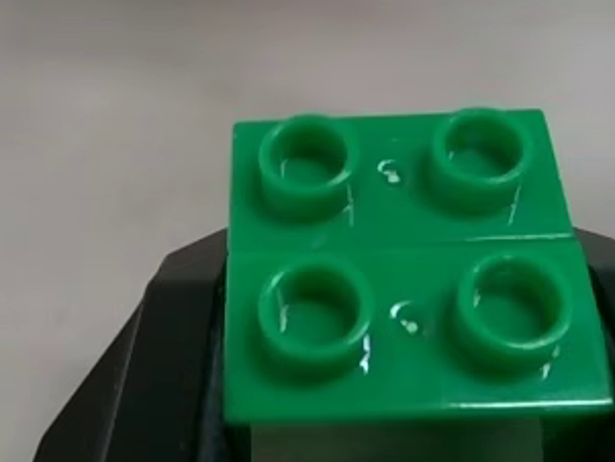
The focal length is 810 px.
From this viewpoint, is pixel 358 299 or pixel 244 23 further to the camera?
pixel 244 23

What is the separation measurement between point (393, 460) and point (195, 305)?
2.3 cm

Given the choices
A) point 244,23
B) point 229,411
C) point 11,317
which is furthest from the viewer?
point 244,23

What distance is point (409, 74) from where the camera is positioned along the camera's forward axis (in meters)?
0.14

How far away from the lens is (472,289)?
2.70 inches

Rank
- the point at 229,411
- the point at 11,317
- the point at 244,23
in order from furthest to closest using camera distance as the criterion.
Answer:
the point at 244,23 > the point at 11,317 > the point at 229,411

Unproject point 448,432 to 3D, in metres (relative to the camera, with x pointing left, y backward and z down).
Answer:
(-0.012, -0.068, 0.017)

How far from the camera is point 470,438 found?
0.228 ft

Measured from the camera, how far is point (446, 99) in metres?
0.13

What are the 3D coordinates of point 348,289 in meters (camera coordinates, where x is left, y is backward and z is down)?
(-0.003, -0.069, 0.005)

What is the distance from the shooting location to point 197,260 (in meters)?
0.08

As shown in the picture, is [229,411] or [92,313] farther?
[92,313]

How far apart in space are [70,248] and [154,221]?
0.01 metres

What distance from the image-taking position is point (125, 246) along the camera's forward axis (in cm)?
11.5

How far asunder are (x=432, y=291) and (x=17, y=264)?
0.07 metres

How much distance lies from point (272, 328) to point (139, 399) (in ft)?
0.04

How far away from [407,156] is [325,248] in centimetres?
1.3

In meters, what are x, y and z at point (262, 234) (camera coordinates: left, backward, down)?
(0.004, -0.076, 0.000)

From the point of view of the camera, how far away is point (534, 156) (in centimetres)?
7.9

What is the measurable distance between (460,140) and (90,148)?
0.220 ft

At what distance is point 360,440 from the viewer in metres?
0.07

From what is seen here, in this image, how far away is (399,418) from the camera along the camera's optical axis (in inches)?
2.60

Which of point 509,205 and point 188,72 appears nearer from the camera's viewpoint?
point 509,205
